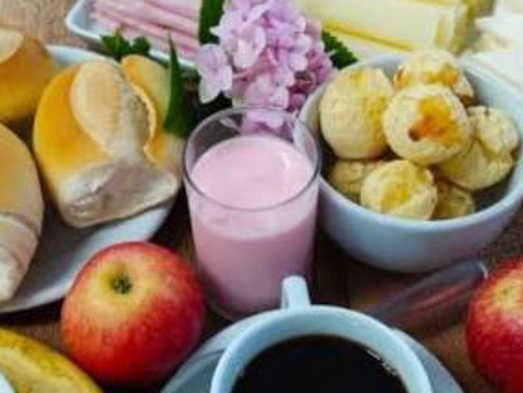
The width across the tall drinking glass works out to 0.06 metres.
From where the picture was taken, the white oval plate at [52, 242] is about 0.76 metres away.
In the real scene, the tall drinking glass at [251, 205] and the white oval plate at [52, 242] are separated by 0.11 metres, point to point.
